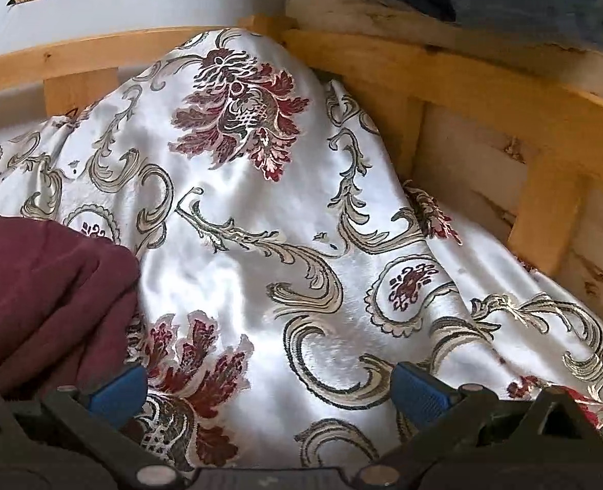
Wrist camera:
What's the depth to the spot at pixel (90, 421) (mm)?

69 mm

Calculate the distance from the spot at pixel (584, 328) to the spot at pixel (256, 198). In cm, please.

28.6 cm

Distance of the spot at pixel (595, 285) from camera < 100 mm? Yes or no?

no

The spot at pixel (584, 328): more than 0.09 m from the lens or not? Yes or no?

yes

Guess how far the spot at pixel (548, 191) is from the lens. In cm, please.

25.0 cm

